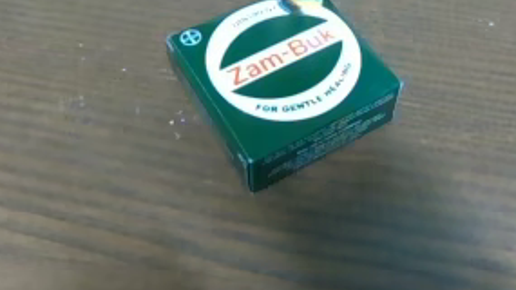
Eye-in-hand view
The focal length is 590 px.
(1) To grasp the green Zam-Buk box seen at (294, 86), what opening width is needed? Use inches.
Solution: 2.5 in.
